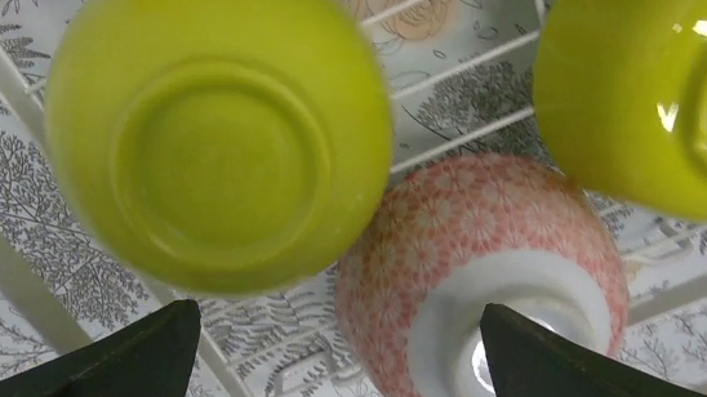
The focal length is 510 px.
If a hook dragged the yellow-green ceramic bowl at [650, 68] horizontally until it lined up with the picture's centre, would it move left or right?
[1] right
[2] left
[2] left
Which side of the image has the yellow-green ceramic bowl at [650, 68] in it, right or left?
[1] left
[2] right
[2] right
